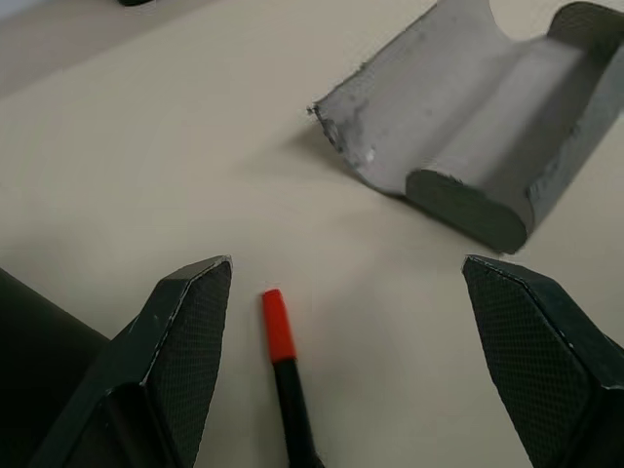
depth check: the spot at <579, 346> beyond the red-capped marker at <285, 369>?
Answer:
no
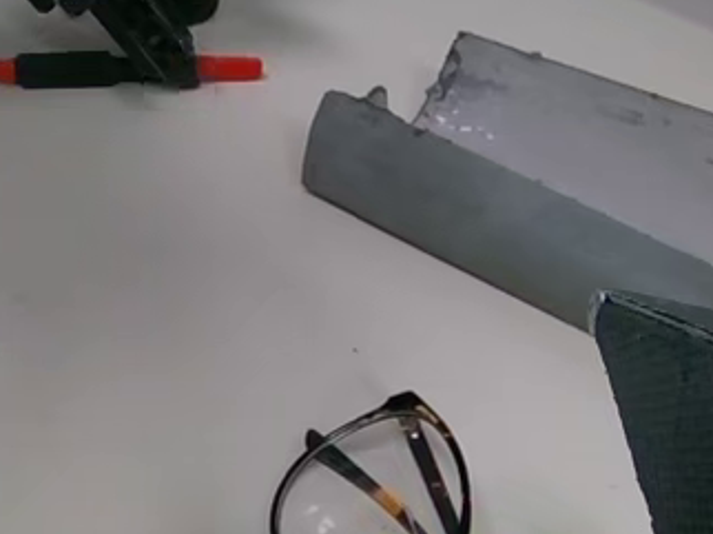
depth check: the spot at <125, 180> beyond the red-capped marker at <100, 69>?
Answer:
no
